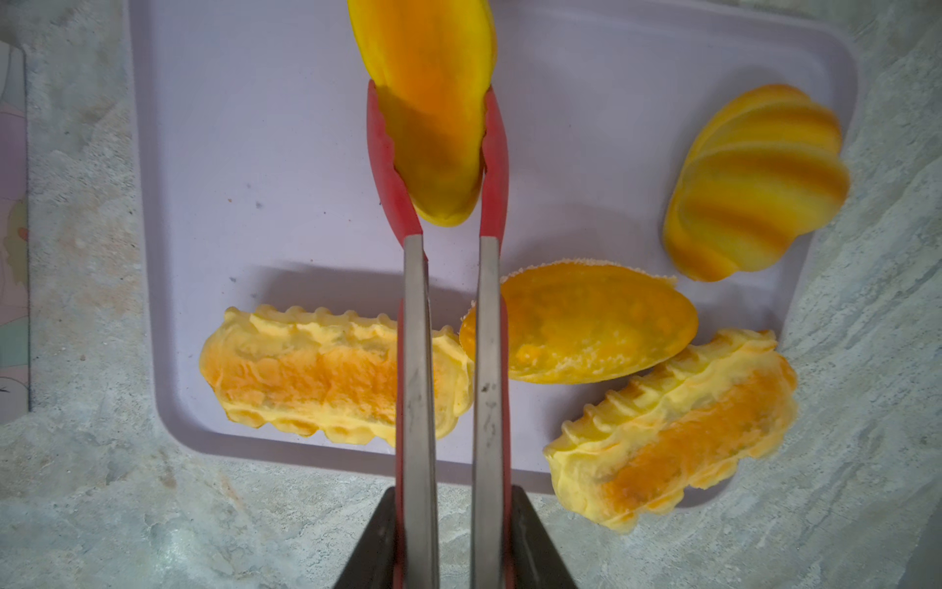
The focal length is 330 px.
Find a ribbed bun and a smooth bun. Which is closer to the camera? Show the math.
Ribbed bun: pixel (754, 183), depth ≈ 15.2 cm
Smooth bun: pixel (433, 128), depth ≈ 12.2 cm
Compare the depths: 12.2 < 15.2
Answer: smooth bun
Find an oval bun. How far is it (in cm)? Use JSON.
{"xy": [580, 327], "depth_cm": 15.4}
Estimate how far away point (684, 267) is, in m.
0.189
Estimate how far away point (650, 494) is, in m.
0.183
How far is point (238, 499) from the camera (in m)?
0.237
